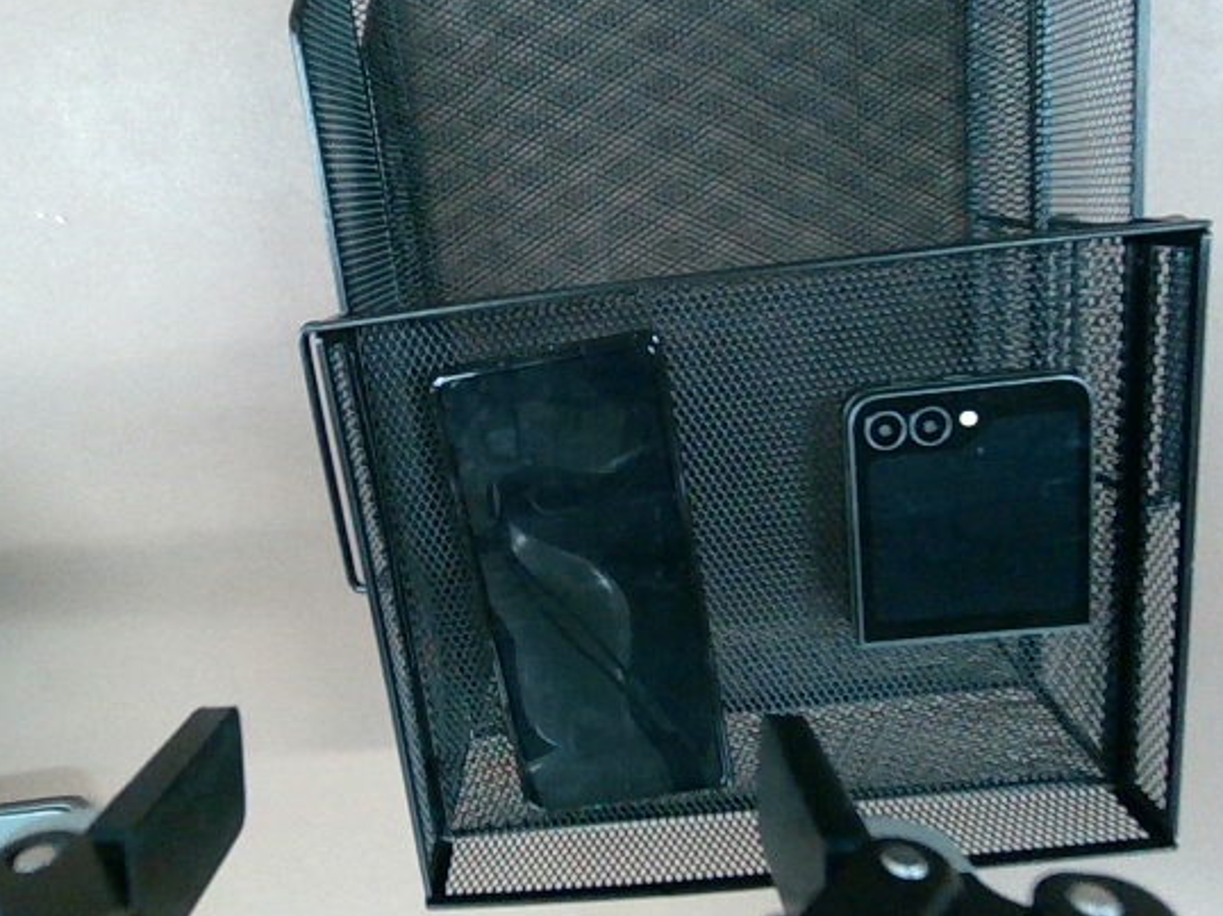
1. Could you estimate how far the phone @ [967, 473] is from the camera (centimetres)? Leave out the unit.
26
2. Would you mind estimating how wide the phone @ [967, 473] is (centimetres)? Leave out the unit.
7
